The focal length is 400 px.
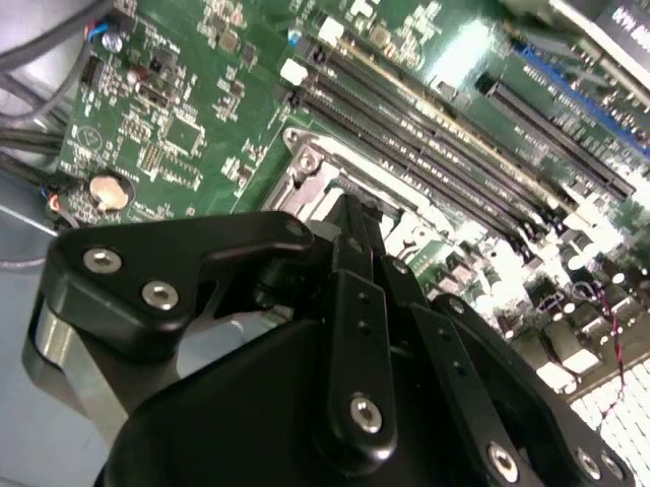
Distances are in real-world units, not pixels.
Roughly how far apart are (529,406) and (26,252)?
236mm

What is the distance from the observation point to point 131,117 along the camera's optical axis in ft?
0.63

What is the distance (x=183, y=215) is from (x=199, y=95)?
0.220ft

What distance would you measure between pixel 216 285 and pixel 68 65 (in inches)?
6.73

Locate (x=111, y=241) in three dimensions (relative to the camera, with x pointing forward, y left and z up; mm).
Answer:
(77, 41, 0)

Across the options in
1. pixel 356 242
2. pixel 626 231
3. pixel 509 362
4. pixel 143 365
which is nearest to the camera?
pixel 143 365

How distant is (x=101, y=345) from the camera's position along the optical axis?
0.229 feet

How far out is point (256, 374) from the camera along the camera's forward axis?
7.0 centimetres

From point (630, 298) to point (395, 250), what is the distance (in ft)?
0.42

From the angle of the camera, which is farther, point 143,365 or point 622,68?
point 622,68

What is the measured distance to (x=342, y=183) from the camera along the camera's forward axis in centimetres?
19.9

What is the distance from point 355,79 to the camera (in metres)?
0.17

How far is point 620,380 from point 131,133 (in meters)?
0.28

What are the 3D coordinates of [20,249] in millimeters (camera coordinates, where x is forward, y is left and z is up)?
(207, 158, -4)

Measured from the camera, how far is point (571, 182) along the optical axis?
0.637ft

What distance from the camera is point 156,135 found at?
19.6cm

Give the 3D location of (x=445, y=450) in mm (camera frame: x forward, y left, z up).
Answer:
(70, -21, -37)

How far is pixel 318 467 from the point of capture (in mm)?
60

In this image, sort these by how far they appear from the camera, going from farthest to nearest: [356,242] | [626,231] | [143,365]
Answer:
1. [626,231]
2. [356,242]
3. [143,365]

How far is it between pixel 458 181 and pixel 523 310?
10.1cm

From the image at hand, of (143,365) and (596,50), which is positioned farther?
(596,50)

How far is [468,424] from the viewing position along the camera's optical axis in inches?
2.72
